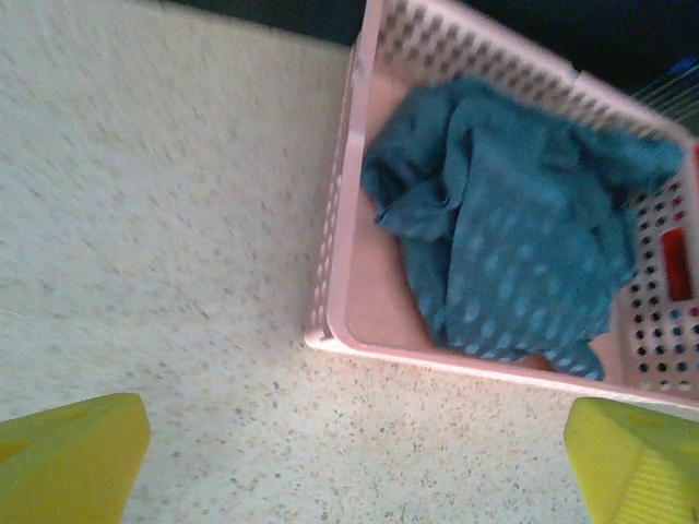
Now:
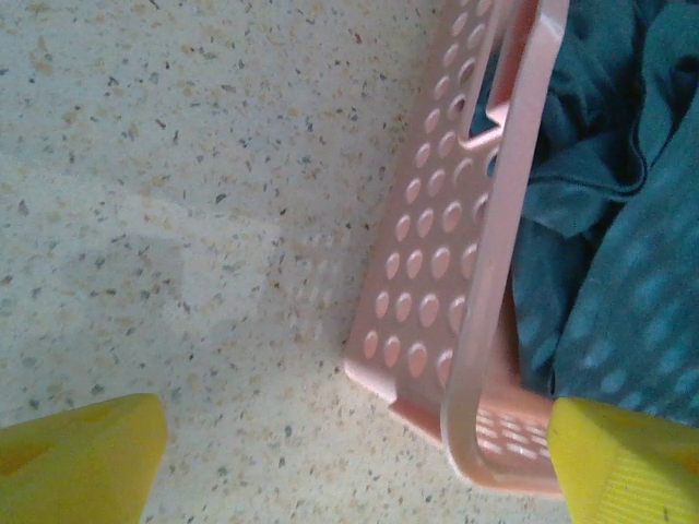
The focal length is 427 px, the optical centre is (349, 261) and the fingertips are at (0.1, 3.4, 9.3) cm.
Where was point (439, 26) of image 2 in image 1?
[333, 138]
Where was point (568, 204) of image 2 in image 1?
[422, 220]
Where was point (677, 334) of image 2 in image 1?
[520, 289]
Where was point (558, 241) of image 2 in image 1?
[429, 246]
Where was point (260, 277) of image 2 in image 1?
[245, 293]
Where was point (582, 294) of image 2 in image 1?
[451, 274]
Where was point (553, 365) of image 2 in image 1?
[446, 325]
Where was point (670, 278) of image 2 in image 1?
[503, 254]
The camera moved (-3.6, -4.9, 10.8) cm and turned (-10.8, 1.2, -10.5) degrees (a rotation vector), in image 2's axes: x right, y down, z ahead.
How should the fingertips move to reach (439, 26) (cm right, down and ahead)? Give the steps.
Match in image 1: (333, 138)
Lens distortion: small
With the camera's turn undone = (333, 138) rotated by (10.8, -1.2, 10.5) degrees = (355, 43)
Parallax in x = 355 − 439 = -84 px
Pixels from centre = 355 − 349 = 6 px
Depth = (focal length × move right − pixels from centre × move ahead) ÷ parallax = (427 × (-3.6) − 6 × 10.8) ÷ (-84) = (-1537.2 − 64.8) ÷ (-84) = -1602 ÷ (-84) = 19.1 cm
Right of the camera ≈ 4.1 cm
Down from the camera ≈ -10.7 cm
Offset = (right, down, depth) − fingertips = (4.1, -10.7, 19.1) − (0.1, 3.4, 9.3) = (4.0, -14.1, 9.8) cm
Between the fingers? no
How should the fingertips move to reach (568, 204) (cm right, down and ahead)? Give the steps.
Match in image 1: (422, 220)
Lens distortion: small
With the camera's turn undone = (422, 220) rotated by (10.8, -1.2, 10.5) degrees = (429, 151)
Parallax in x = 429 − 568 = -139 px
Pixels from centre = 429 − 349 = 80 px
Depth = (focal length × move right − pixels from centre × move ahead) ÷ parallax = (427 × (-3.6) − 80 × 10.8) ÷ (-139) = (-1537.2 − 864) ÷ (-139) = -2401.2 ÷ (-139) = 17.3 cm
Right of the camera = (x − centre x) × depth ÷ focal length = (568 − 349) × 17.3 ÷ 427 = 8.9 cm
Down from the camera = (y − centre y) × depth ÷ focal length = (204 − 261) × 17.3 ÷ 427 = -2.3 cm
Offset = (right, down, depth) − fingertips = (8.9, -2.3, 17.3) − (0.1, 3.4, 9.3) = (8.8, -5.7, 8.0) cm
Between the fingers? no
